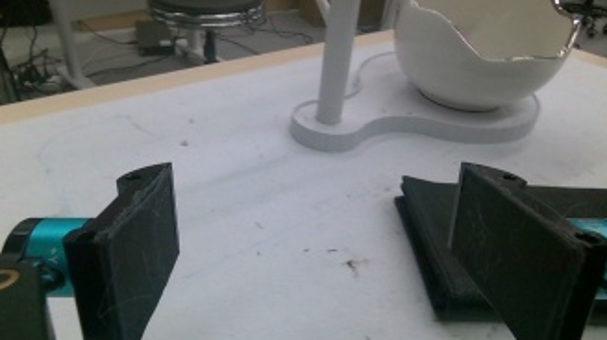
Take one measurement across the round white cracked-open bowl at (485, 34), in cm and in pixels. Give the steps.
Physical size: about 12.5 cm
Opposite edges: (402, 6), (555, 70)
Size in pixels = sqrt((555 - 402)^2 + (70 - 6)^2) = 166 px
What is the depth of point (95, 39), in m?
2.13
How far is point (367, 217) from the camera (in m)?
0.25
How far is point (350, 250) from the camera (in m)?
0.23
